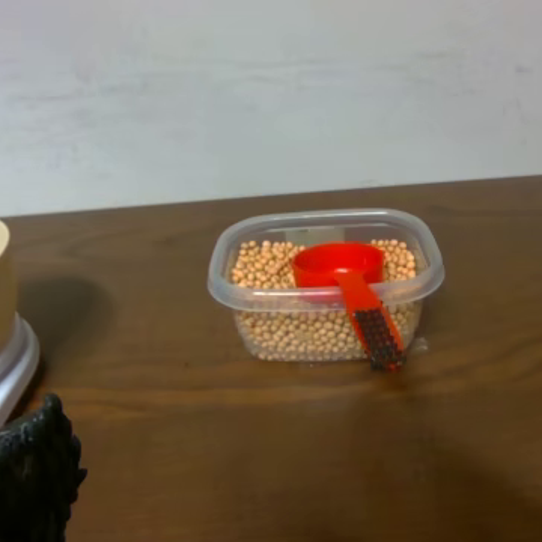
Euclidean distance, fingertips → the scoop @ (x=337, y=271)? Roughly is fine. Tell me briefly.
241 millimetres.
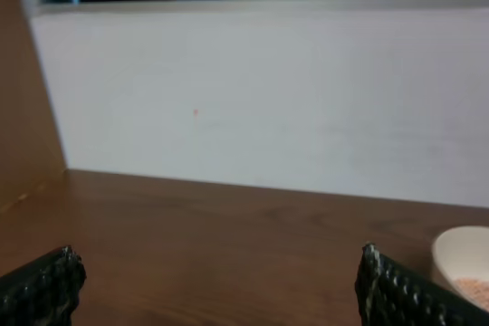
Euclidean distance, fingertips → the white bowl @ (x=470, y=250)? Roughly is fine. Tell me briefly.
430 millimetres.
